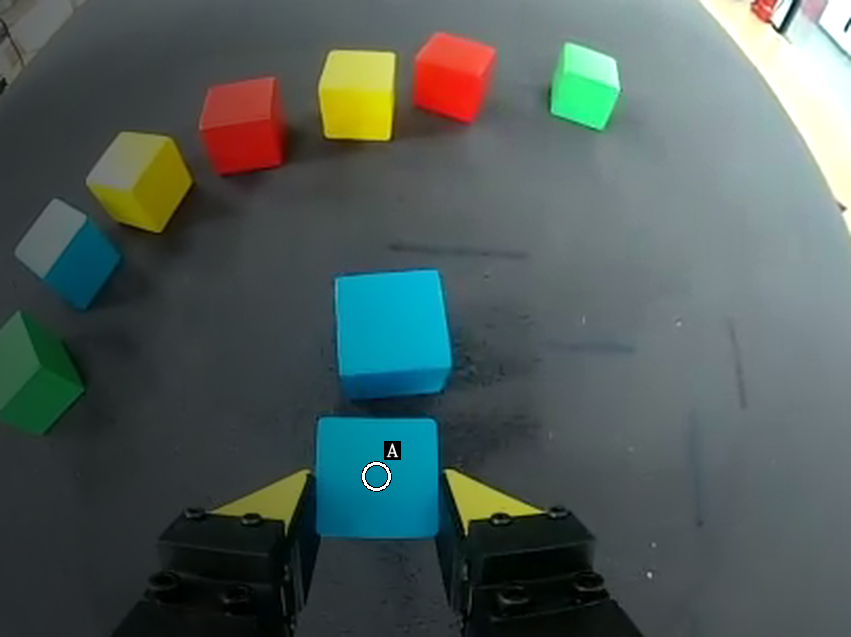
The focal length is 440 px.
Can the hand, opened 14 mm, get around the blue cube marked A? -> Nope.
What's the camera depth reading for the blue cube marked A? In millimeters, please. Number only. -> 97
